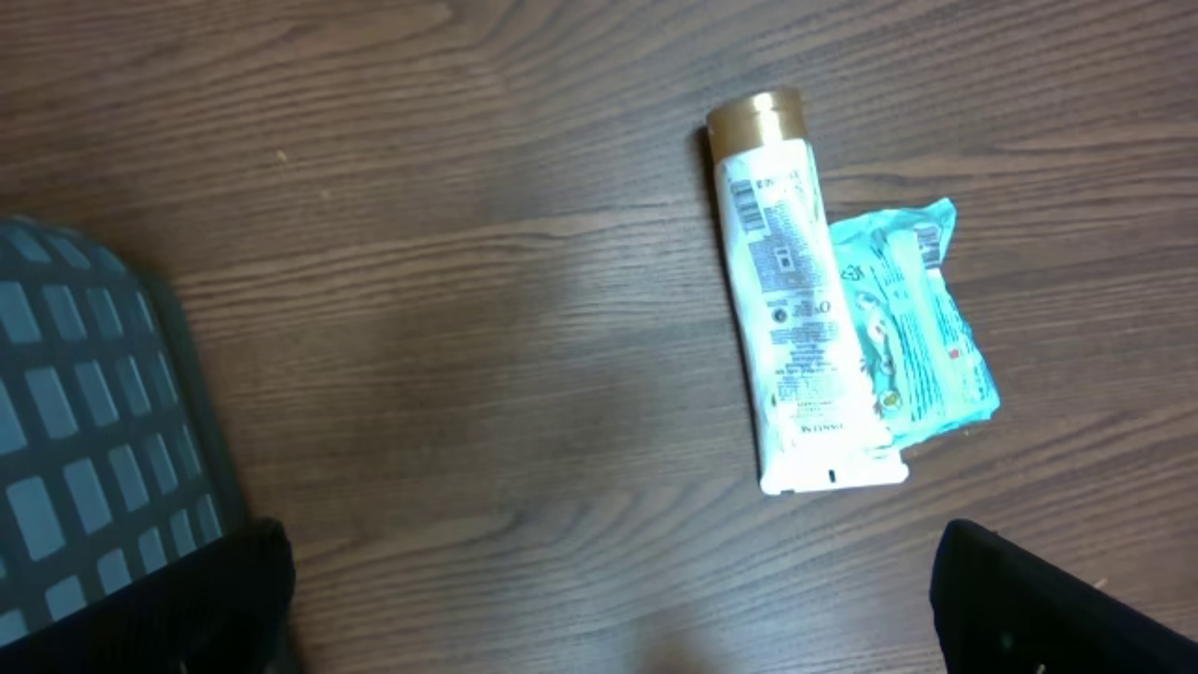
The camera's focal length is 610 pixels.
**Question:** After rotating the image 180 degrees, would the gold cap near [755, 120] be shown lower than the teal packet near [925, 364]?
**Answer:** Yes

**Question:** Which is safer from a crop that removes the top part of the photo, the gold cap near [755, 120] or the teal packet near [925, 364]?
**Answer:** The teal packet

